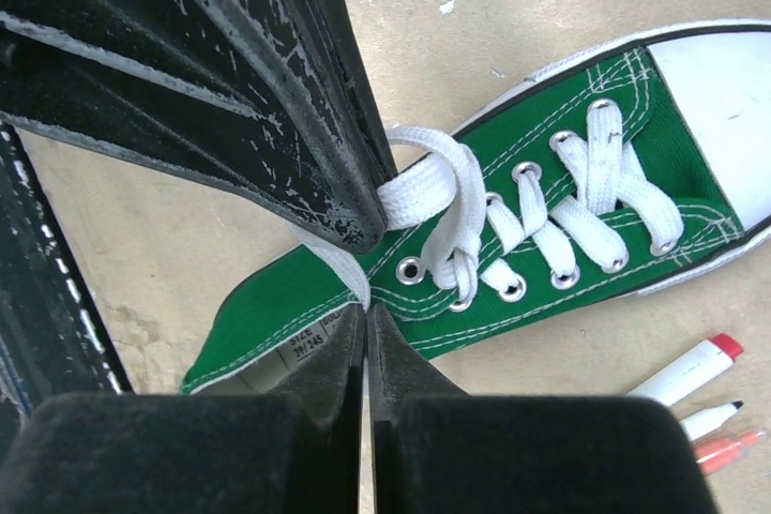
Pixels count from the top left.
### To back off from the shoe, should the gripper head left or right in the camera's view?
left

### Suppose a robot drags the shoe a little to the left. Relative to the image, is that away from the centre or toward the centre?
toward the centre

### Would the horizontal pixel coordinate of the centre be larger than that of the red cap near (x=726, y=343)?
no

